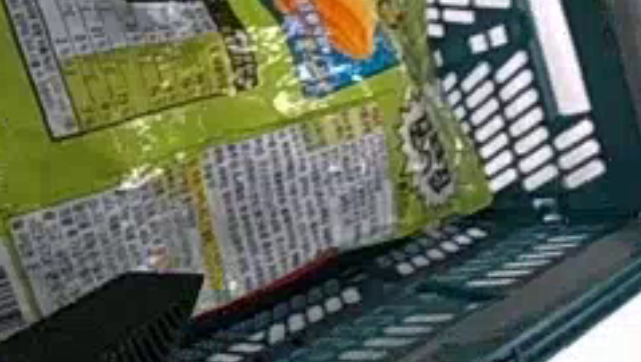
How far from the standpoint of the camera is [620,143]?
0.726ft

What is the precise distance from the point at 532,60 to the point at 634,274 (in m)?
0.110

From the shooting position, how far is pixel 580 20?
0.712ft

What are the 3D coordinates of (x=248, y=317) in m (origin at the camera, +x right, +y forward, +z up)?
(-0.032, 0.280, -0.062)

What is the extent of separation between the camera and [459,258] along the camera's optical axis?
262 millimetres

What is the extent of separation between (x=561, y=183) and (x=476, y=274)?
6.6 centimetres

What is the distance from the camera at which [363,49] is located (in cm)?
22.2

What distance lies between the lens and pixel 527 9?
0.809ft

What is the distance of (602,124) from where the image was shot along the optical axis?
0.225 metres

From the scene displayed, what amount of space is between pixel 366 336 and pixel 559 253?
81 millimetres

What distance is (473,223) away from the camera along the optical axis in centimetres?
30.2

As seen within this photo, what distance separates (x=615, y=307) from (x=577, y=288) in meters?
0.014

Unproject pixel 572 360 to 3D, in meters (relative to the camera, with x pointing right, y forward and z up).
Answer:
(0.170, 0.381, -0.122)

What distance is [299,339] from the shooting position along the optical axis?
0.234 metres

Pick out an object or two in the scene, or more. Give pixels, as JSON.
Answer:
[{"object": "green snack bag", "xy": [307, 122]}]
